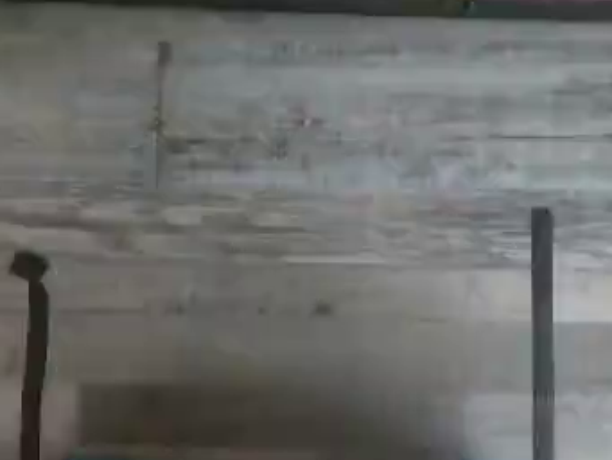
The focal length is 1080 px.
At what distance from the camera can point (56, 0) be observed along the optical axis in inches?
39.19

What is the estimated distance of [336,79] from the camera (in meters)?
1.008

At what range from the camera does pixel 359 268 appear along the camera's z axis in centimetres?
99.2

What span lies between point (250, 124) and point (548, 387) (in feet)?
1.179

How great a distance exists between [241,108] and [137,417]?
0.298 m

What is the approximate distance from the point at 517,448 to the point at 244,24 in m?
0.458

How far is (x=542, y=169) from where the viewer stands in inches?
39.81

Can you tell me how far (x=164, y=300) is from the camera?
3.212 ft

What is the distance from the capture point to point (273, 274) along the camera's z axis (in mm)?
987

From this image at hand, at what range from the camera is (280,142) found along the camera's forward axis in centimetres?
99.8

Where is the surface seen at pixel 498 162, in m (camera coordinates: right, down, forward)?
(0.173, -0.060, 1.009)

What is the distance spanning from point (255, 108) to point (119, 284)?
0.667ft

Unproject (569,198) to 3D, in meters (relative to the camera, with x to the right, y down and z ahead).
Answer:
(0.237, -0.027, 1.010)

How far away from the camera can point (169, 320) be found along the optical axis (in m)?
0.978

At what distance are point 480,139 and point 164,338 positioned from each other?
33.9cm

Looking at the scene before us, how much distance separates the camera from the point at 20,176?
98.3cm

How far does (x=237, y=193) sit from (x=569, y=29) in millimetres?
334

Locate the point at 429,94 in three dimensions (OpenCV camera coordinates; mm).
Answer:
(111, -122, 1011)
